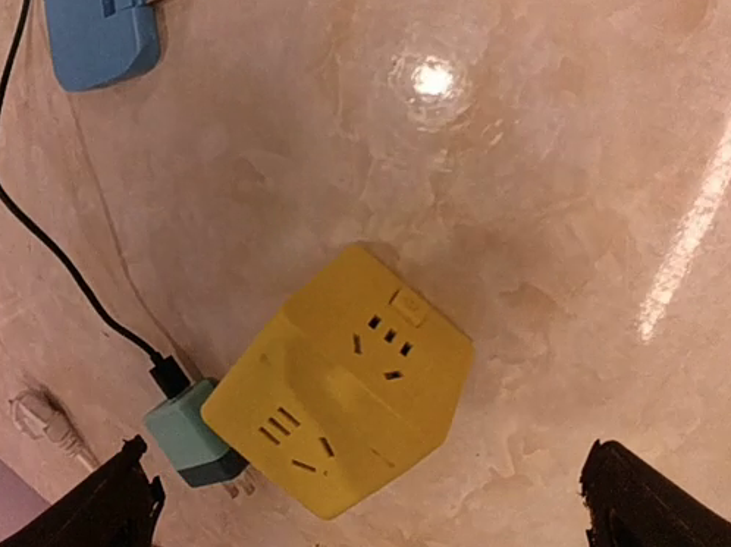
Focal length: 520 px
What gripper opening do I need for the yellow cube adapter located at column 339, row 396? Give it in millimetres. 56 millimetres
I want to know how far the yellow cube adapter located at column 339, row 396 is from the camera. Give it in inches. 5.3 inches
